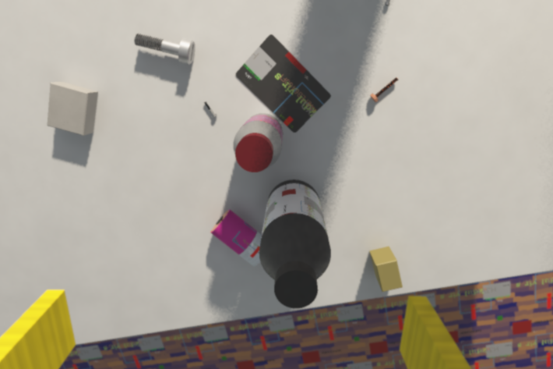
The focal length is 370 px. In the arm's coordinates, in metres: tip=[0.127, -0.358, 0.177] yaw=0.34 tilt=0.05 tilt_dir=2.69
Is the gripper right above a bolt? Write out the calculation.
Bolt: pixel (210, 110)
Going straight down, the gripper lands at: (270, 161)
Error right in the picture: about -0.067 m
Error up in the picture: about 0.029 m
Picture right, in the arm's axes = (cos(yaw), sin(yaw)) = (cos(0.34), sin(0.34)) = (0.943, 0.333)
Picture up, in the arm's axes = (-sin(yaw), cos(yaw)) = (-0.333, 0.943)
Move = error right * picture right + error up * picture up = -0.067 * (0.943, 0.333) + 0.029 * (-0.333, 0.943) = (-0.073, 0.005) m
Goal = tip + move = (0.127, -0.358) + (-0.073, 0.005) = (0.054, -0.353) m
Length of the move = sqrt((-0.073)^2 + 0.005^2) = 0.073 m
Lined up (within 0.02 m)? 0.073 >= 0.02, so no
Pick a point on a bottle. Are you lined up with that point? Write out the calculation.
Bottle: pixel (258, 143)
Going straight down, the gripper lands at: (270, 161)
Error right in the picture: about -0.010 m
Error up in the picture: about 0.014 m
Picture right, in the arm's axes = (cos(yaw), sin(yaw)) = (cos(0.34), sin(0.34)) = (0.943, 0.333)
Picture up, in the arm's axes = (-sin(yaw), cos(yaw)) = (-0.333, 0.943)
Move = error right * picture right + error up * picture up = -0.010 * (0.943, 0.333) + 0.014 * (-0.333, 0.943) = (-0.014, 0.010) m
Goal = tip + move = (0.127, -0.358) + (-0.014, 0.010) = (0.113, -0.348) m
Length of the move = sqrt((-0.014)^2 + 0.010^2) = 0.017 m
Lined up (within 0.02 m)? 0.017 < 0.02, so yes
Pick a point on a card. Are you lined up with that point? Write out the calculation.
Card: pixel (283, 83)
Going straight down, the gripper lands at: (270, 161)
Error right in the picture: about 0.007 m
Error up in the picture: about 0.056 m
Picture right, in the arm's axes = (cos(yaw), sin(yaw)) = (cos(0.34), sin(0.34)) = (0.943, 0.333)
Picture up, in the arm's axes = (-sin(yaw), cos(yaw)) = (-0.333, 0.943)
Move = error right * picture right + error up * picture up = 0.007 * (0.943, 0.333) + 0.056 * (-0.333, 0.943) = (-0.012, 0.055) m
Goal = tip + move = (0.127, -0.358) + (-0.012, 0.055) = (0.115, -0.303) m
Length of the move = sqrt((-0.012)^2 + 0.055^2) = 0.056 m
Lined up (within 0.02 m)? 0.056 >= 0.02, so no
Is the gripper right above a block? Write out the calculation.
Block: pixel (385, 268)
Going straight down, the gripper lands at: (270, 161)
Error right in the picture: about 0.121 m
Error up in the picture: about -0.131 m
Picture right, in the arm's axes = (cos(yaw), sin(yaw)) = (cos(0.34), sin(0.34)) = (0.943, 0.333)
Picture up, in the arm's axes = (-sin(yaw), cos(yaw)) = (-0.333, 0.943)
Move = error right * picture right + error up * picture up = 0.121 * (0.943, 0.333) + (-0.131) * (-0.333, 0.943) = (0.158, -0.083) m
Goal = tip + move = (0.127, -0.358) + (0.158, -0.083) = (0.285, -0.441) m
Length of the move = sqrt(0.158^2 + (-0.083)^2) = 0.178 m
Lined up (within 0.02 m)? 0.178 >= 0.02, so no
